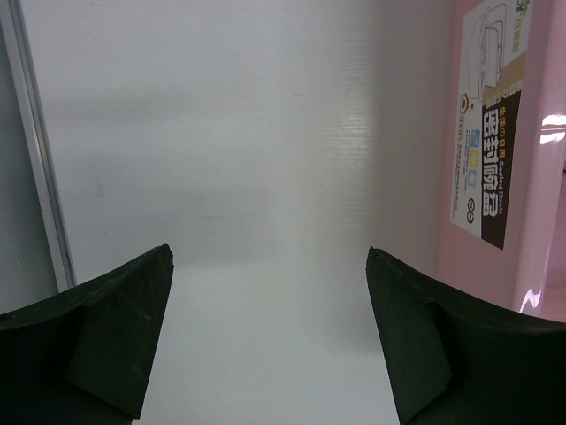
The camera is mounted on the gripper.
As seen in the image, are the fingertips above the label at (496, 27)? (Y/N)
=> N
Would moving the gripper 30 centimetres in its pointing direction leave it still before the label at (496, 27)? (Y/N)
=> N
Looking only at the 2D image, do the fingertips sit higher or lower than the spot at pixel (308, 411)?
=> higher
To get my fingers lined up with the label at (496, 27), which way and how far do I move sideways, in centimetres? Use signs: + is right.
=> 13.4
